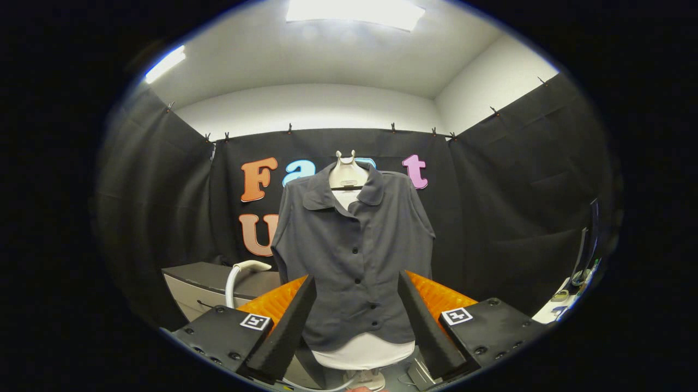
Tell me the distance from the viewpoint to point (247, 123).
121 centimetres.
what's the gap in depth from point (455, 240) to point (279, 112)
18 centimetres.
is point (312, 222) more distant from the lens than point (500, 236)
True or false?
False.
